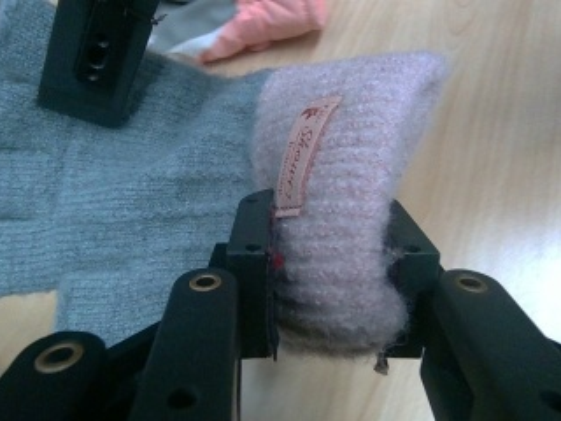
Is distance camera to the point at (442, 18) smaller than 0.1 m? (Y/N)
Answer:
N
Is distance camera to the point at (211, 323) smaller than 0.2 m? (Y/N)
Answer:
Y
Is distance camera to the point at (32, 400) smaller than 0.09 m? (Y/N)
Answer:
Y
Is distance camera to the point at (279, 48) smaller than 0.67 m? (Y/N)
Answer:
Y
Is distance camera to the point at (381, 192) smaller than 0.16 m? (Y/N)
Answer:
Y
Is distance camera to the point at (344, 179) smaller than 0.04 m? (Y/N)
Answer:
N
